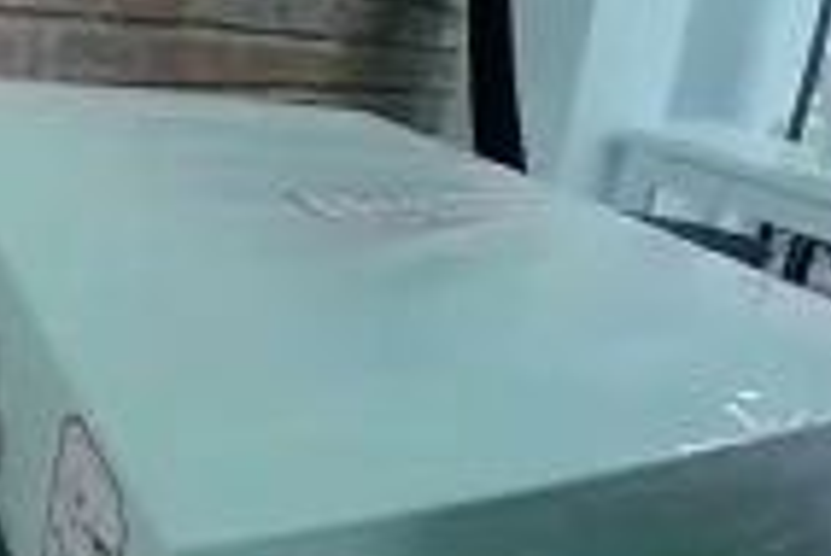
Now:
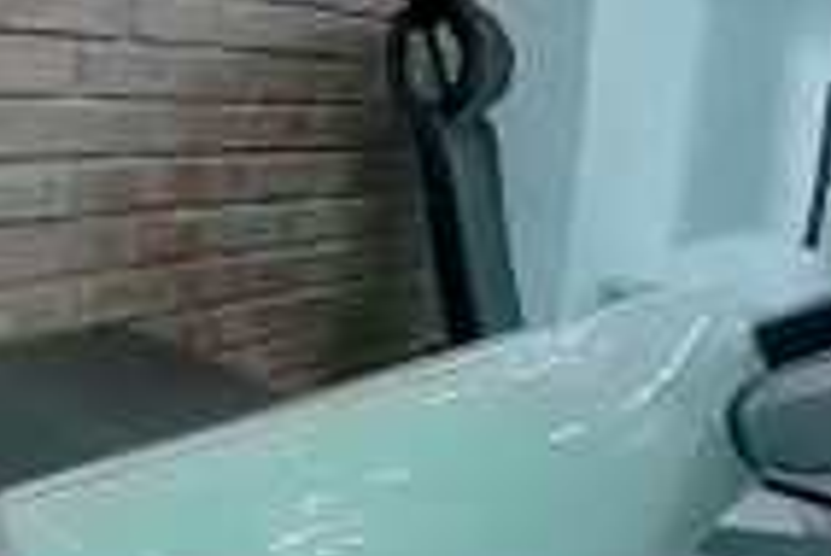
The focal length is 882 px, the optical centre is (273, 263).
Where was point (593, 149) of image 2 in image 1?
out of view
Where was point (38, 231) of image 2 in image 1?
out of view
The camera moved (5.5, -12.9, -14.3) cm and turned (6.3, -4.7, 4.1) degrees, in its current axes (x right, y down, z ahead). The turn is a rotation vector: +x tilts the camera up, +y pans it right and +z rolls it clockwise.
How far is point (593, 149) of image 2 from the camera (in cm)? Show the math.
Same point in image 1: out of view, so can't triangulate
Estimated depth ~ 128.7 cm
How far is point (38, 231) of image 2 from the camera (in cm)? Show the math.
Same point in image 1: out of view, so can't triangulate
Estimated depth ~ 85.1 cm
